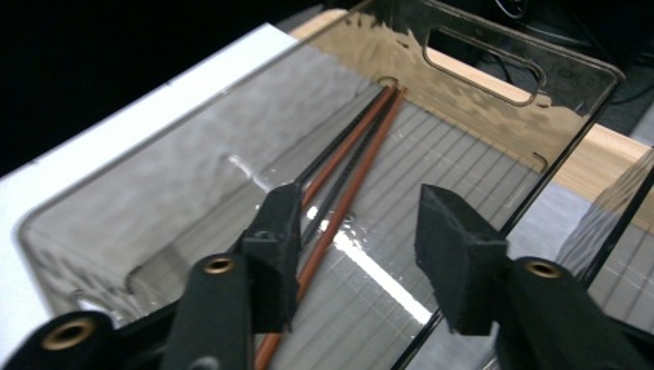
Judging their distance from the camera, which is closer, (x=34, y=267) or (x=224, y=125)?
(x=34, y=267)

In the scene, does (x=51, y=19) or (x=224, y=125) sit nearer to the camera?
(x=224, y=125)

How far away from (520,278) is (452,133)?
203 mm

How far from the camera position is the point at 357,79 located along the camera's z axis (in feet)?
0.883

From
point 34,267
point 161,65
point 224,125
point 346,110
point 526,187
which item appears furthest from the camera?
point 161,65

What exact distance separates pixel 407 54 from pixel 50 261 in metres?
0.256

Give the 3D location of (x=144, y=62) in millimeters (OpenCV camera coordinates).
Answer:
(-215, -145, 393)

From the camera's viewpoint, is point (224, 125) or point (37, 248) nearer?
point (37, 248)

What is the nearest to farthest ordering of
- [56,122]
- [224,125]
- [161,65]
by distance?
[224,125], [56,122], [161,65]

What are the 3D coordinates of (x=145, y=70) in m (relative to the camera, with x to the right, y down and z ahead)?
(-0.217, -0.138, 0.399)

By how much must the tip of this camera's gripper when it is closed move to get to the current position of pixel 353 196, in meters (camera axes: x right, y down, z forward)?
(0.009, 0.001, 0.112)

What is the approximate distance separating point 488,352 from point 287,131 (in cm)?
18.0

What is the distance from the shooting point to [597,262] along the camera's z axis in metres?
0.114

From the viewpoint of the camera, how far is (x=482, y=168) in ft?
0.755

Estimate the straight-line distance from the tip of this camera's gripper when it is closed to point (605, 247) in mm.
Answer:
94

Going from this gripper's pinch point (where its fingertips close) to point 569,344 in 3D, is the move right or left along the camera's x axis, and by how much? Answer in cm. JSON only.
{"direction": "right", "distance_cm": 2.7}

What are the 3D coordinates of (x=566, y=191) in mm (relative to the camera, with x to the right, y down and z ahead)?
(155, 4, 214)

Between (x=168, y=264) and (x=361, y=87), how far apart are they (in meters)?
0.196

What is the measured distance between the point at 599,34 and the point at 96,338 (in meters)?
1.545

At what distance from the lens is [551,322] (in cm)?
5.3

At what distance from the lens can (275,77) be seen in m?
0.209

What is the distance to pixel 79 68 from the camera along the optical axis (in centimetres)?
34.6

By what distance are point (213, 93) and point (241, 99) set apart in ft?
0.387

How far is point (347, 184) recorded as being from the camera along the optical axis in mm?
230

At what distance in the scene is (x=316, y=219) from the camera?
218mm

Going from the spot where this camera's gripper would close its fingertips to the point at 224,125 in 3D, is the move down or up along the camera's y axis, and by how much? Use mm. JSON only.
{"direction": "up", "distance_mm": 42}

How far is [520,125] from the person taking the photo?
0.747 ft
